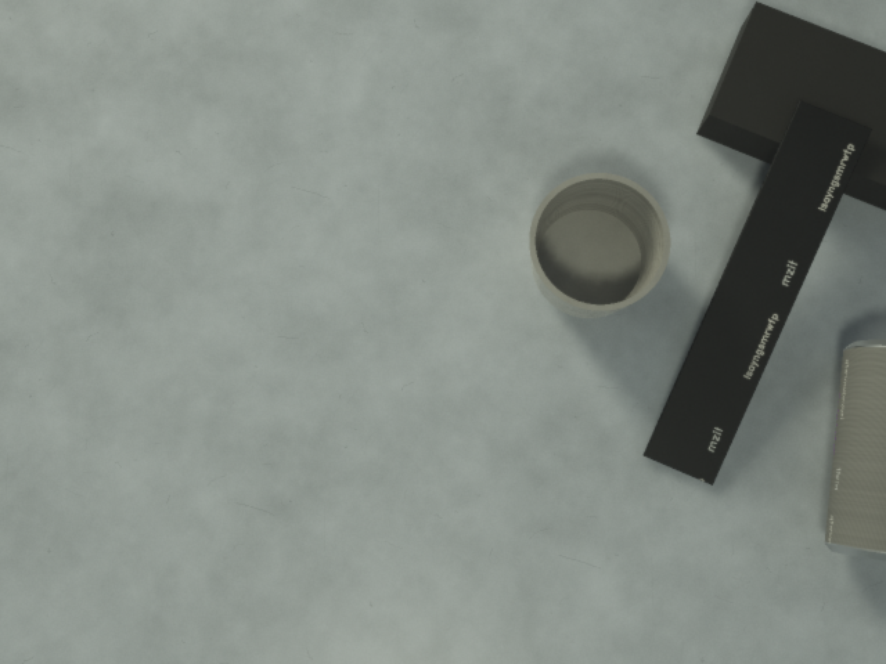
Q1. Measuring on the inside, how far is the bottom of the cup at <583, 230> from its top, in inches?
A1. 2.3

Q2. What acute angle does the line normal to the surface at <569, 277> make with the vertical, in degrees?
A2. 0

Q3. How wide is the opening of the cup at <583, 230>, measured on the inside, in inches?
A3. 2.9

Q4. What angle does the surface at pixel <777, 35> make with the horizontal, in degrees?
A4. 0

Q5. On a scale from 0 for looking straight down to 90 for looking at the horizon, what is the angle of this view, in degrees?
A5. 7

